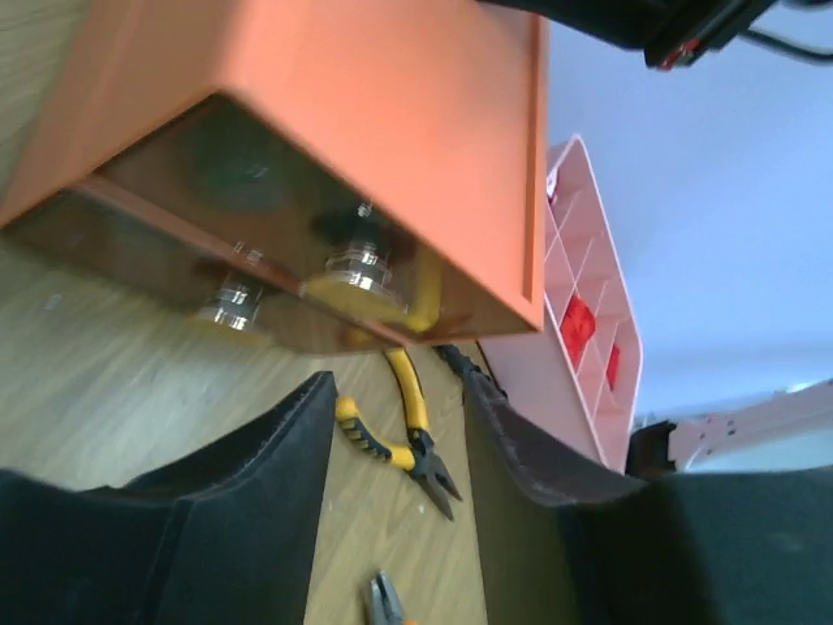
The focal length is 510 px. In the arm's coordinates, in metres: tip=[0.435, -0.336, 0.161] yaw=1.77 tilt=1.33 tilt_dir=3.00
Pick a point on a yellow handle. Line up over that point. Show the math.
Yellow handle: pixel (400, 456)
Going straight down, the gripper lands at: (158, 411)
Gap right in the picture ≈ 0.162 m
Gap up in the picture ≈ -0.017 m
Picture right, in the arm's axes = (cos(yaw), sin(yaw)) = (cos(1.77), sin(1.77)) = (-0.198, 0.980)
Picture up, in the arm's axes = (-sin(yaw), cos(yaw)) = (-0.980, -0.198)
Move = gap right × picture right + gap up × picture up = 0.162 × (-0.198, 0.980) + (-0.017) × (-0.980, -0.198) = (-0.015, 0.162) m
New position = tip + move = (0.435, -0.336) + (-0.015, 0.162) = (0.420, -0.174) m
Distance to move = √((-0.015)² + 0.162²) = 0.163 m
Lined up before the move (within 0.02 m)? 0.163 ≥ 0.02, so no
